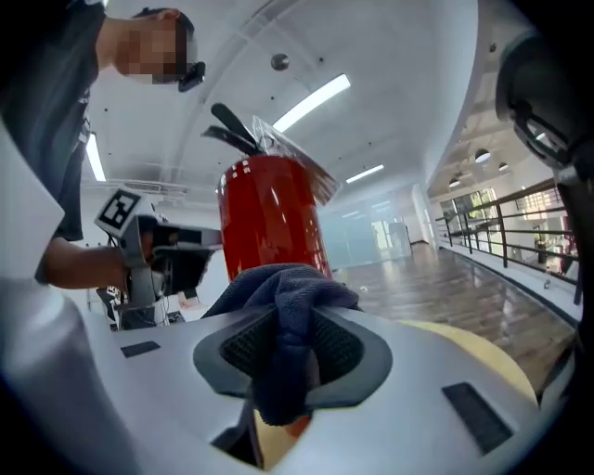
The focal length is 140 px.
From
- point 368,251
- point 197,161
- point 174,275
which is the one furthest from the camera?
point 368,251

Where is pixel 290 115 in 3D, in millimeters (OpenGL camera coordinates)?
(-65, 1674, -1611)

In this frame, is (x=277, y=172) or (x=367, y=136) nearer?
(x=277, y=172)

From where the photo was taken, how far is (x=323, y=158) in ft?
13.68

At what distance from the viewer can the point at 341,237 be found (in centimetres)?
551.8

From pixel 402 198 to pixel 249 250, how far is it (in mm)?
5822

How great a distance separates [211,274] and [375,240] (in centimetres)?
559.9

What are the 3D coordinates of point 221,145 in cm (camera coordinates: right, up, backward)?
(-168.2, 206.9, -268.6)

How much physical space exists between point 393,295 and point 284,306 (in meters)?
2.54

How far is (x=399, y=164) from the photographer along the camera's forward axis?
389.5 cm

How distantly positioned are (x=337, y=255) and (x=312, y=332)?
5785mm

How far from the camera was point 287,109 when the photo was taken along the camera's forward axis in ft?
7.29

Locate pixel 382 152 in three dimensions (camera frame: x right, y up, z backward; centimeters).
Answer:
(299.1, 280.6, -390.3)

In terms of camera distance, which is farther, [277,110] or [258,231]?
[277,110]

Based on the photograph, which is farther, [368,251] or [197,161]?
[368,251]

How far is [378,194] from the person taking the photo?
4.69m

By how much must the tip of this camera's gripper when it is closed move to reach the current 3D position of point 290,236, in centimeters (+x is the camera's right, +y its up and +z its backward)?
(0.3, 5.2, -2.7)

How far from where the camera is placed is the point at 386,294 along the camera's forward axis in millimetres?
1995

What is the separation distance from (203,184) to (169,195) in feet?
4.16

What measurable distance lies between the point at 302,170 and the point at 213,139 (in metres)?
3.52

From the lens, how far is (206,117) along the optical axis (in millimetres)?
1881

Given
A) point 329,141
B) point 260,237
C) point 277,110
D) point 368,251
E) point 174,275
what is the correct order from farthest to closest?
point 368,251
point 329,141
point 277,110
point 174,275
point 260,237

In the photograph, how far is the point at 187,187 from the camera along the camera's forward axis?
9.236ft

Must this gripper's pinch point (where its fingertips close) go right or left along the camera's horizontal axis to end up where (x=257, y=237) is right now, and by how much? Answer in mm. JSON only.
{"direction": "left", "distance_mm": 28}

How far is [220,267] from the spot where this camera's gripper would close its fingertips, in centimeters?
449.5

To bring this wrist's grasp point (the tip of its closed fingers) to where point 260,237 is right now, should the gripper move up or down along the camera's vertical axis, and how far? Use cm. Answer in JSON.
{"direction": "up", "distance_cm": 5.1}

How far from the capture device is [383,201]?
461.8 centimetres
